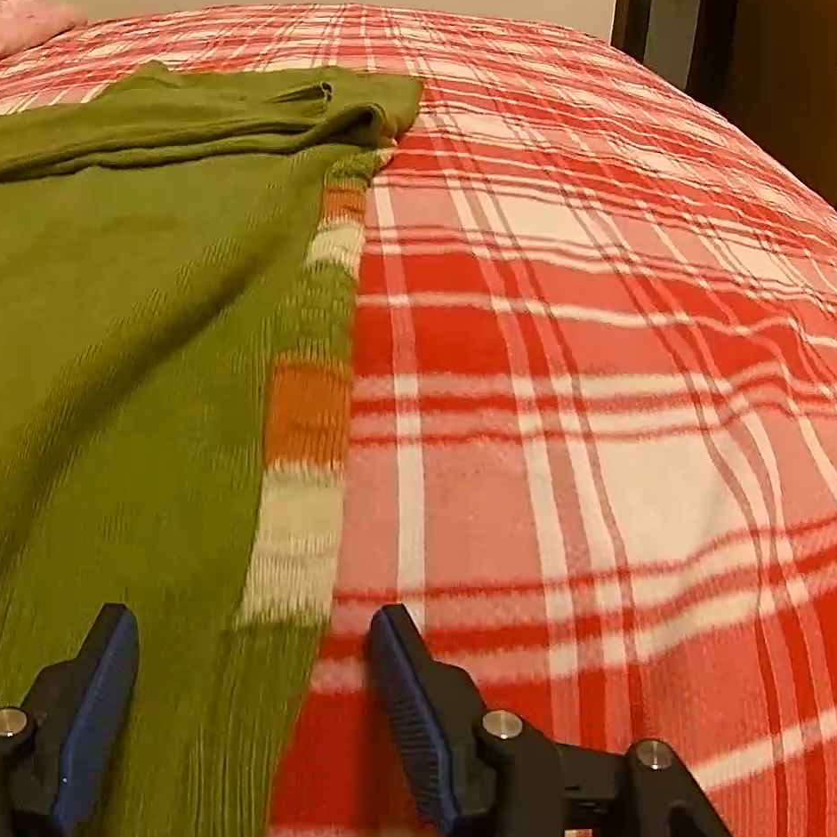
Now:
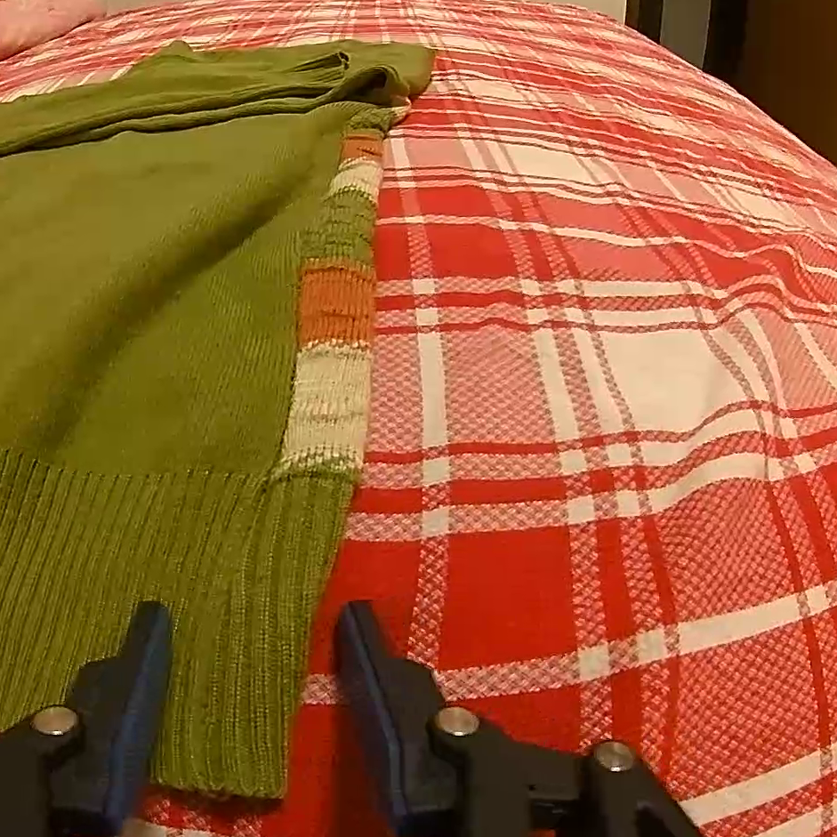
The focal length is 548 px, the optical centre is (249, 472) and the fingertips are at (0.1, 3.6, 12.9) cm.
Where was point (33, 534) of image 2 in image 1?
out of view
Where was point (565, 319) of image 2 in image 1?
[559, 428]
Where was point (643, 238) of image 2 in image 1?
[644, 316]
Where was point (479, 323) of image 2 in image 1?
[466, 435]
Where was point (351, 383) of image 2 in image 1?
[321, 516]
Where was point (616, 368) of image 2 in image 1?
[612, 490]
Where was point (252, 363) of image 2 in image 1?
[215, 481]
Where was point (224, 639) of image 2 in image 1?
[183, 798]
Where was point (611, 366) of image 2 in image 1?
[606, 487]
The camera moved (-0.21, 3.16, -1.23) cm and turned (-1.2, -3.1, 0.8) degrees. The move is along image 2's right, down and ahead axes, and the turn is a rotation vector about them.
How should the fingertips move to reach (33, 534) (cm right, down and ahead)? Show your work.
Match in image 1: out of view, so can't triangulate
Depth ≈ 14.2 cm
Right of the camera ≈ -6.0 cm
Down from the camera ≈ 1.7 cm
From the fingertips = (right, down, depth) - fingertips = (-6.0, 1.7, 14.2) - (0.1, 3.6, 12.9) = (-6.1, -1.9, 1.3) cm
Would the fingertips close on that exact spot? no
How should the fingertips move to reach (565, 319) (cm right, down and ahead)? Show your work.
Match in image 1: (559, 428)
Lens distortion: too large to triangulate
Depth ≈ 14.8 cm
Right of the camera ≈ 10.0 cm
Down from the camera ≈ -4.8 cm
From the fingertips = (right, down, depth) - fingertips = (10.0, -4.8, 14.8) - (0.1, 3.6, 12.9) = (9.9, -8.4, 1.9) cm
Would the fingertips close on that exact spot? no
